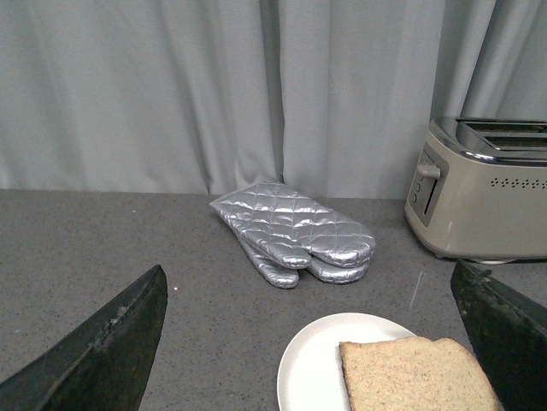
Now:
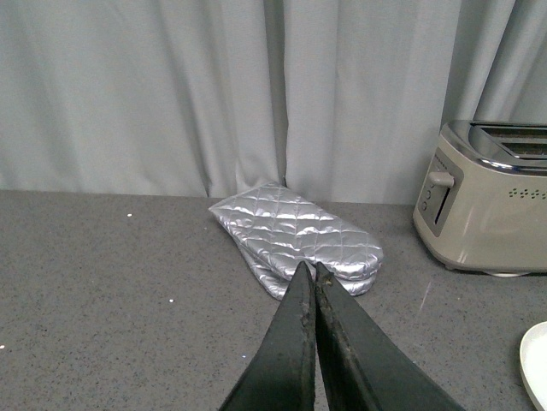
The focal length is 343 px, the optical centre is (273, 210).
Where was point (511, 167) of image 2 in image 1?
[492, 158]
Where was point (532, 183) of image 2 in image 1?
[512, 173]
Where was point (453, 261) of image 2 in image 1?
[442, 249]
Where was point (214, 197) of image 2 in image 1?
[215, 194]
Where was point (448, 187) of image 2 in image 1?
[435, 179]
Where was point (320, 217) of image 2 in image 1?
[315, 211]
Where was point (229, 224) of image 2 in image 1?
[229, 218]
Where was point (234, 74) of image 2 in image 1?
[233, 75]
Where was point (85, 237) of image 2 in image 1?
[92, 232]
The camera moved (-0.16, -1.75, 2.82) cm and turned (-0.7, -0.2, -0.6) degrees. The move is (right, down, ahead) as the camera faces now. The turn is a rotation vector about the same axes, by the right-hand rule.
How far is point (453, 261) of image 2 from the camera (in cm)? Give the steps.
In image 1: (442, 249)
Lens distortion: small
Without the rotation = (442, 249) rotated by (0.7, 0.2, 0.6) degrees = (443, 247)
Shift in y = 247 − 261 = -14 px
Pixels from centre = 247 − 210 = 37 px
Depth = (focal length × move down − pixels from centre × move ahead) / shift = (343 × (-1.75) − 37 × 2.82) / (-14) = (-600.25 − 104.34) / (-14) = -704.59 / (-14) = 50.3 cm
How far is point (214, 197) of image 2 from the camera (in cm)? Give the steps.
In image 1: (215, 194)
Lens distortion: small
Without the rotation = (215, 194) rotated by (0.7, 0.2, 0.6) degrees = (216, 189)
Shift in y = 189 − 197 = -8 px, too small to triangulate
Depth by eye ≈ 67.2 cm
